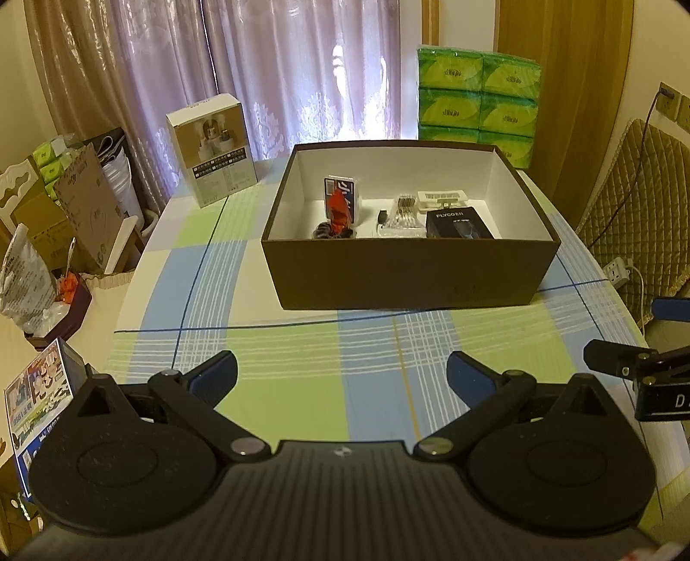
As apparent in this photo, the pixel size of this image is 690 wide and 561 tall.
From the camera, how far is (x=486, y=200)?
0.54m

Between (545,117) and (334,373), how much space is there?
0.82 m

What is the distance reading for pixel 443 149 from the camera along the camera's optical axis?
0.48 metres

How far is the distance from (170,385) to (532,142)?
0.75 meters

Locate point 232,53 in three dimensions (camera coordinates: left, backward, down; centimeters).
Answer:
(49.0, -111.9, -98.7)

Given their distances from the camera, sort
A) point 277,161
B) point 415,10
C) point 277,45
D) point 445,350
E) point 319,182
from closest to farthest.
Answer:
point 445,350 < point 319,182 < point 277,161 < point 415,10 < point 277,45

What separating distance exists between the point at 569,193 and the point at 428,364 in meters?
0.90

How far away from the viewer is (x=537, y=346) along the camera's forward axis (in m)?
0.35

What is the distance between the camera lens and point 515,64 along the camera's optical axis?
46.9 centimetres

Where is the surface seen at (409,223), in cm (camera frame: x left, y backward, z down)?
(-10.6, -49.8, -8.3)

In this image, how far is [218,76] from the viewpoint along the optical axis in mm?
1164

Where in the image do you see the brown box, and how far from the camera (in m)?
(409, 276), 0.360 m

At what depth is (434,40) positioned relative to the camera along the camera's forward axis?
0.79 metres

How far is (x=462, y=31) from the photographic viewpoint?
2.093ft

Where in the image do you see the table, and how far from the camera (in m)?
[302, 388], 0.345 m

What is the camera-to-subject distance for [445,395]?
326mm

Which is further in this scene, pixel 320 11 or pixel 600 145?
pixel 320 11

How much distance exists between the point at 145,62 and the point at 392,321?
1549 mm

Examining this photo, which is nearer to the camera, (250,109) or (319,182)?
(319,182)
